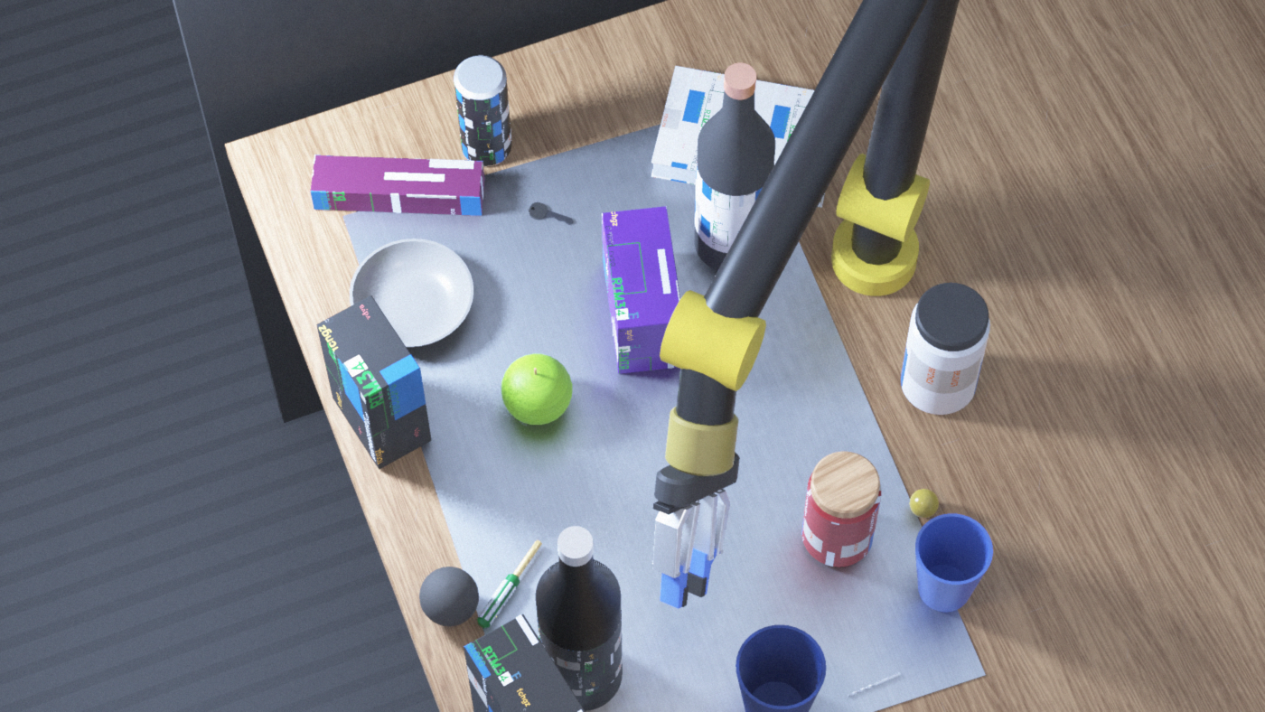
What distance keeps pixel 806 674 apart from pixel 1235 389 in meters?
0.548

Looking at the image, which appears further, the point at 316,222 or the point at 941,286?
the point at 316,222

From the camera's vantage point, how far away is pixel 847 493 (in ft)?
8.227

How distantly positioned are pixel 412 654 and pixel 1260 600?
1.154 metres

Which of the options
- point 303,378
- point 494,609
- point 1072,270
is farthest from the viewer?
point 303,378

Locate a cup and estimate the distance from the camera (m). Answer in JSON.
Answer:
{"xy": [951, 560], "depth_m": 2.596}

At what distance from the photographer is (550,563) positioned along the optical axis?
261.1 centimetres

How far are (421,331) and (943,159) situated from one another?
22.74 inches

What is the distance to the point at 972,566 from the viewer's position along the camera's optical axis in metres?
2.574

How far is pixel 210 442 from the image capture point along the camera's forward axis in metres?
3.472

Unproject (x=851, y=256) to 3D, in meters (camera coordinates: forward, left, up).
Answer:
(2.733, -0.222, 0.101)

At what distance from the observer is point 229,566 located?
133.47 inches

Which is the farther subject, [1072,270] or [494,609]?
[1072,270]

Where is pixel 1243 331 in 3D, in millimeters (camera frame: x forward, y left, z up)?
(2731, -618, 25)

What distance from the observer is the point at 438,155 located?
2833 millimetres

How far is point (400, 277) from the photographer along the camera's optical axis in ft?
9.046

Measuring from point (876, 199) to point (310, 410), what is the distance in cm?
109.7

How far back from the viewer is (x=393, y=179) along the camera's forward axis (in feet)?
9.106
